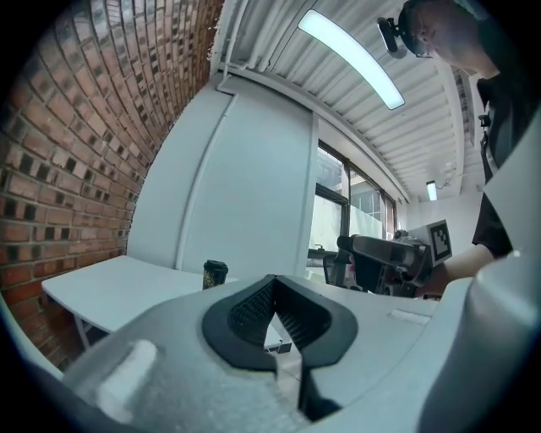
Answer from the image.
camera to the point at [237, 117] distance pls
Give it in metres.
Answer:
0.96 m
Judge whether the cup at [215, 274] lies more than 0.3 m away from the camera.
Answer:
yes
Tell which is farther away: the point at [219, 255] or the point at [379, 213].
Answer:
the point at [379, 213]
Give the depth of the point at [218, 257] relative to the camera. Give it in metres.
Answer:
0.81 m
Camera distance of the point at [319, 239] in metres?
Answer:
1.60 m
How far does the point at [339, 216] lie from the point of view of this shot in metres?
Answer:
1.80 m
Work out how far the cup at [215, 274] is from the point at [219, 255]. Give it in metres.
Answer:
0.48 m
